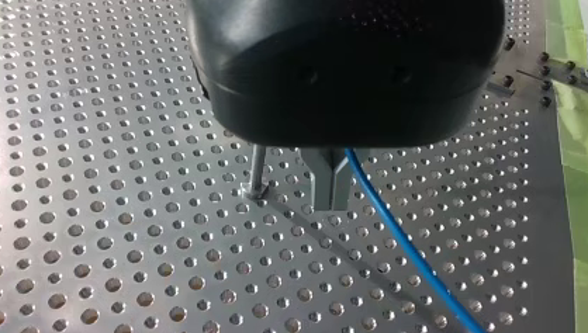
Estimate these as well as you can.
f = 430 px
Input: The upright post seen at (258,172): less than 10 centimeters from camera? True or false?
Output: False
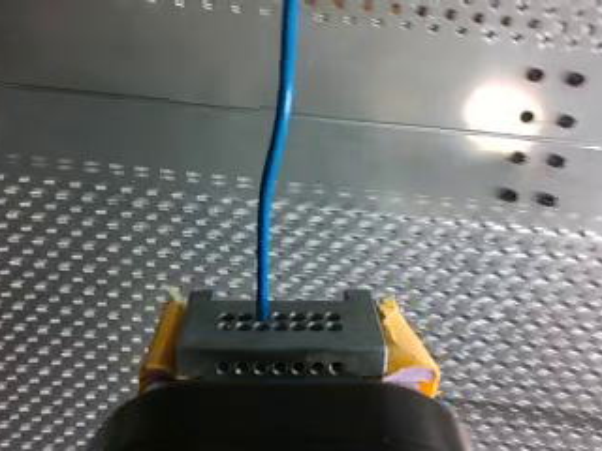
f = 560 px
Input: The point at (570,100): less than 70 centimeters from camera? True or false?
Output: True
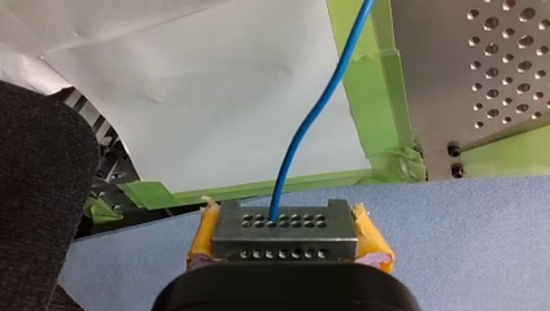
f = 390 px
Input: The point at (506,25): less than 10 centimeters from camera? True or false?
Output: False
